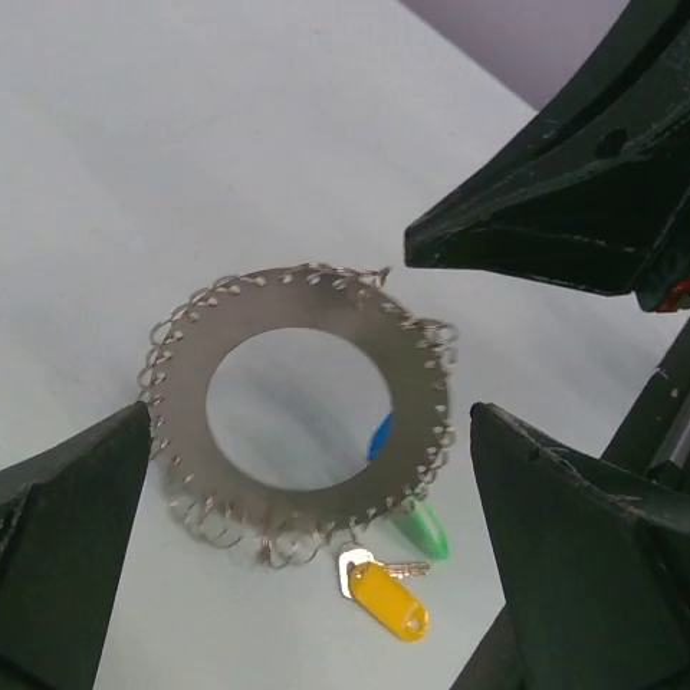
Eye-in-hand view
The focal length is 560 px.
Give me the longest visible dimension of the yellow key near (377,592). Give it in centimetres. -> Roughly 5.0 cm at its longest.
